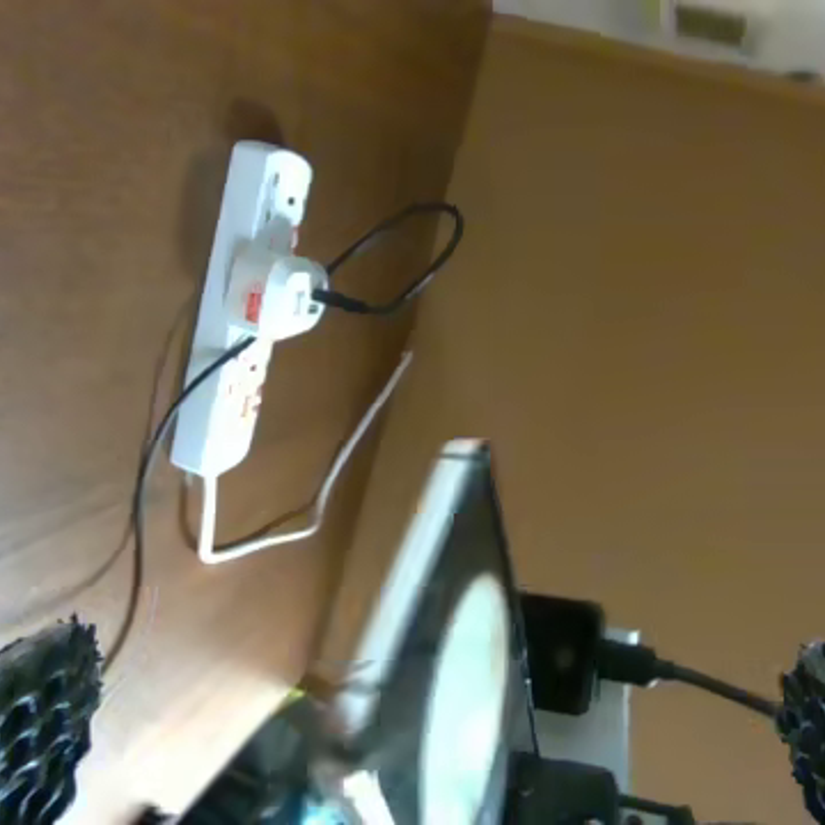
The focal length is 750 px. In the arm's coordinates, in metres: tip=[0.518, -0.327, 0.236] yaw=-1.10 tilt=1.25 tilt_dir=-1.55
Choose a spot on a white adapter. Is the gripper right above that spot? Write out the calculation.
White adapter: pixel (294, 292)
Where the gripper would land: left of the picture
Error right in the picture ≈ 0.240 m
Error up in the picture ≈ -0.190 m
Picture right, in the arm's axes = (cos(yaw), sin(yaw)) = (cos(-1.10), sin(-1.10)) = (0.454, -0.891)
Picture up, in the arm's axes = (-sin(yaw), cos(yaw)) = (0.891, 0.454)
Move = error right × picture right + error up × picture up = 0.240 × (0.454, -0.891) + (-0.190) × (0.891, 0.454) = (-0.060, -0.300) m
Target = tip + move = (0.518, -0.327) + (-0.060, -0.300) = (0.458, -0.627) m
Distance to move = √((-0.060)² + (-0.300)²) = 0.306 m
Lined up (within 0.02 m)? 0.306 ≥ 0.02, so no
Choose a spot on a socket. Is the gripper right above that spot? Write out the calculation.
Socket: pixel (221, 415)
Where the gripper would land: left of the picture
Error right in the picture ≈ 0.191 m
Error up in the picture ≈ -0.264 m
Picture right, in the arm's axes = (cos(yaw), sin(yaw)) = (cos(-1.10), sin(-1.10)) = (0.454, -0.891)
Picture up, in the arm's axes = (-sin(yaw), cos(yaw)) = (0.891, 0.454)
Move = error right × picture right + error up × picture up = 0.191 × (0.454, -0.891) + (-0.264) × (0.891, 0.454) = (-0.149, -0.290) m
Target = tip + move = (0.518, -0.327) + (-0.149, -0.290) = (0.369, -0.617) m
Distance to move = √((-0.149)² + (-0.290)²) = 0.326 m
Lined up (within 0.02 m)? 0.326 ≥ 0.02, so no
